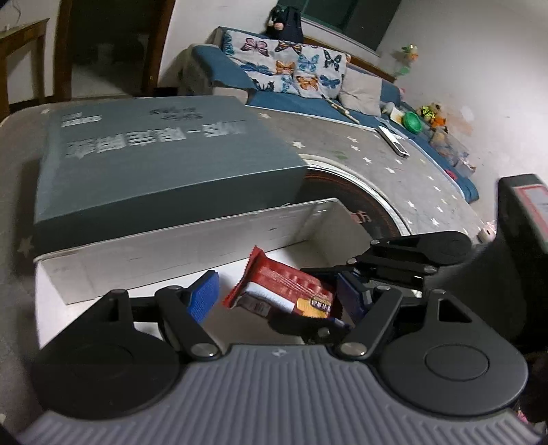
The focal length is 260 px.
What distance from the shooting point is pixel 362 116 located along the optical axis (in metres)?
2.110

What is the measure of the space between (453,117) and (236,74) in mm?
2543

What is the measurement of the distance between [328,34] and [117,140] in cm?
305.9

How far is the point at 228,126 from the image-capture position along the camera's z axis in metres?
0.293

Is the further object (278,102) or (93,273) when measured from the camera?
(278,102)

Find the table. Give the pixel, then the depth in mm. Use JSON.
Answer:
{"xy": [404, 171], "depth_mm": 605}

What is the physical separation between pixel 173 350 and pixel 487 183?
10.144ft

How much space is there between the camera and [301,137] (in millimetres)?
508

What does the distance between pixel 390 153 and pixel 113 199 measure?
0.686 meters

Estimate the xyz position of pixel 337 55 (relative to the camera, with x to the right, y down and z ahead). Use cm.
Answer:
(50.8, -139.8, 190.2)

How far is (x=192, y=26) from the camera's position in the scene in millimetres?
1403

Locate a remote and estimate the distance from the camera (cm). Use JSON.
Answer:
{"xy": [394, 140], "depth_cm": 72.5}

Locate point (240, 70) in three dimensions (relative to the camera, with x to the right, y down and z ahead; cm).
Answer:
(-20.9, -76.9, 120.2)

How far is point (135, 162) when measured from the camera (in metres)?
0.196

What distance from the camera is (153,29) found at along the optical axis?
53.85 inches

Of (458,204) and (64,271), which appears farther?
(458,204)

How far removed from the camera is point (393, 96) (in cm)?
261.8

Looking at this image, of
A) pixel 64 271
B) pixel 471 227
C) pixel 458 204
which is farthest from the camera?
pixel 458 204

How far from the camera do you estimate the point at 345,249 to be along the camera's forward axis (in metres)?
0.263
